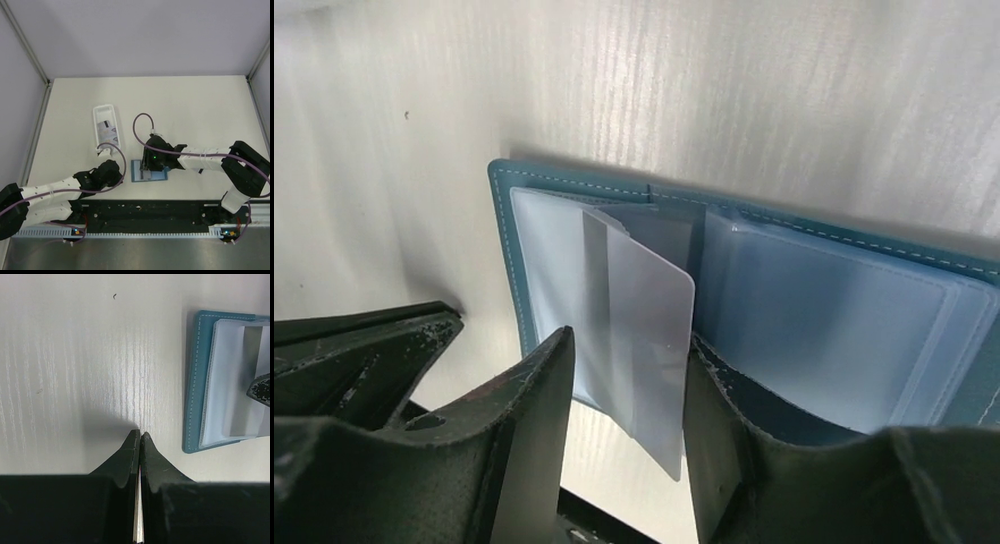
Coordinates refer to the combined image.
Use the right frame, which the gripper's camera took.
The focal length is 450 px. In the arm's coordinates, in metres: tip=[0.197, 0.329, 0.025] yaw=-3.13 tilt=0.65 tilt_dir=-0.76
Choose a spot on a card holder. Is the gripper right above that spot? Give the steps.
Card holder: pixel (819, 317)
Going straight down, the gripper lands at: (625, 335)
Gap right in the picture ~ 0.057 m
Gap up in the picture ~ 0.019 m
Picture right, in the arm's axes = (cos(yaw), sin(yaw)) = (cos(-3.13), sin(-3.13)) = (-1.000, -0.012)
Picture up, in the arm's axes = (-sin(yaw), cos(yaw)) = (0.012, -1.000)
Move = gap right * picture right + gap up * picture up = 0.057 * (-1.000, -0.012) + 0.019 * (0.012, -1.000) = (-0.057, -0.020) m
Goal = tip + move = (0.197, 0.329) + (-0.057, -0.020) = (0.140, 0.309) m
Distance to move = sqrt((-0.057)**2 + (-0.020)**2) = 0.060 m
Lined up (within 0.02 m)? 0.060 >= 0.02, so no
